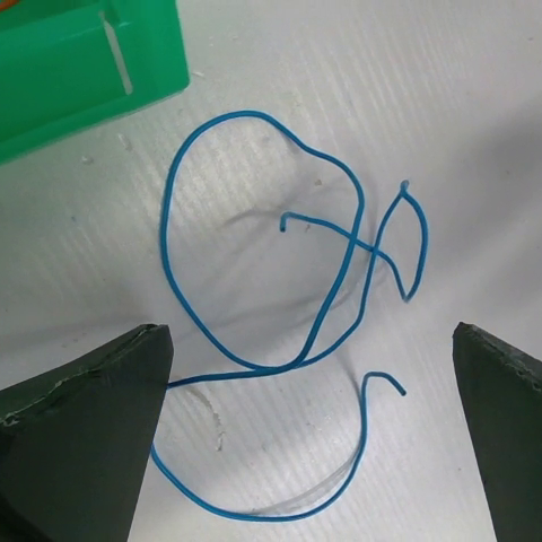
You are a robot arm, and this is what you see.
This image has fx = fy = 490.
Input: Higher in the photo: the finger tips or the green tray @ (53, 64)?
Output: the green tray @ (53, 64)
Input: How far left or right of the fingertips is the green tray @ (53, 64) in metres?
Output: 0.051 m left
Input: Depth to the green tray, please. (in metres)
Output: 0.098 m
